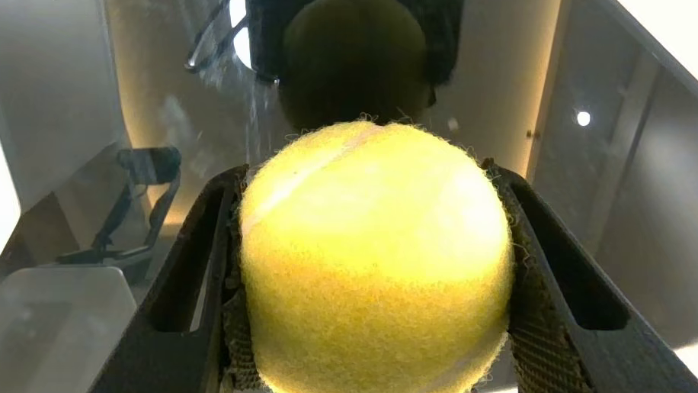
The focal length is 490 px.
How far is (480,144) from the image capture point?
0.157 m

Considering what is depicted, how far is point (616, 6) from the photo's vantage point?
0.142 m

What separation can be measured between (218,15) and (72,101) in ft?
0.186

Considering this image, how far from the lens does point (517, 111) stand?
6.04 inches

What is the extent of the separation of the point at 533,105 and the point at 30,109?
0.521 feet

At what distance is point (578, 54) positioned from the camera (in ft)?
0.480

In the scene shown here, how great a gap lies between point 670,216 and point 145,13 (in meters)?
0.183

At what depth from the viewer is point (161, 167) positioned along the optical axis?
17.0 cm

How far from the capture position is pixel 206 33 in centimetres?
14.3

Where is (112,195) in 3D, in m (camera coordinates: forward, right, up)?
(0.176, -0.087, 0.000)

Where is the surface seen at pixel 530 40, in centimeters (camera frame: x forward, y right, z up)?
(14.6, 5.3, 4.5)

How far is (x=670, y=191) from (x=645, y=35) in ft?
0.182

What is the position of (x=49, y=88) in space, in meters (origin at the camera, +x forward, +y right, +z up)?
(0.149, -0.094, 0.034)

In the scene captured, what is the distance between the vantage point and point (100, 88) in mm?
151

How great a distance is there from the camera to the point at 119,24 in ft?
0.456

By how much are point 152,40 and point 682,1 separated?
152mm

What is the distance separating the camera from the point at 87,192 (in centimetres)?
17.4
